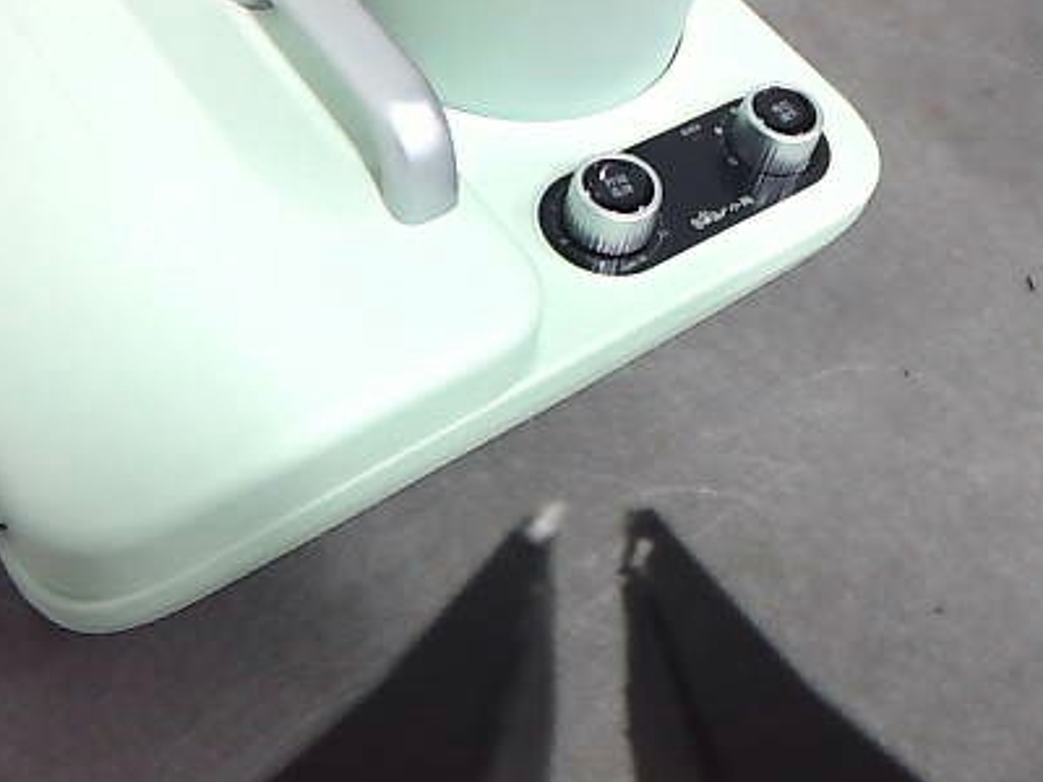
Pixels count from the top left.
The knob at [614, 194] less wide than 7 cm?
Yes
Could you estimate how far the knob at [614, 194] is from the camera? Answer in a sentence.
From where the picture was taken, the knob at [614, 194] is about 42.2 cm away.
